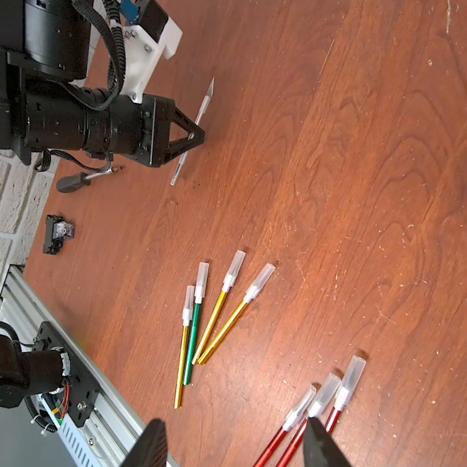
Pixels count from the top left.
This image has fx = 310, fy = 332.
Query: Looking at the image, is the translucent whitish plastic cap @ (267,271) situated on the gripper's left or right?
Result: Right
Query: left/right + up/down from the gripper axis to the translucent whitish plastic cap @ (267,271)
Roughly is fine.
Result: 3 centimetres to the right, then 7 centimetres down
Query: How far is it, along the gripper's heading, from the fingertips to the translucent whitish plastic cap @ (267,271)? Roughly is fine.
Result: 23 centimetres
